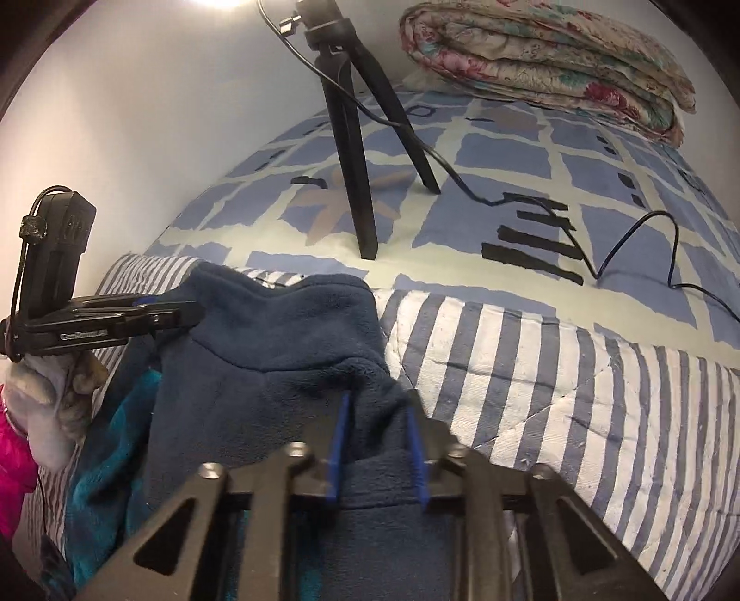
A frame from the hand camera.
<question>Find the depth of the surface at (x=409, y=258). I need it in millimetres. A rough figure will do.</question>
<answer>200 millimetres</answer>
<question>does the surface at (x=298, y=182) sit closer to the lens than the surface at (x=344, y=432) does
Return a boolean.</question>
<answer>false</answer>
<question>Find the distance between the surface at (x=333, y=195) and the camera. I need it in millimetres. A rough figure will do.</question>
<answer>271 millimetres</answer>
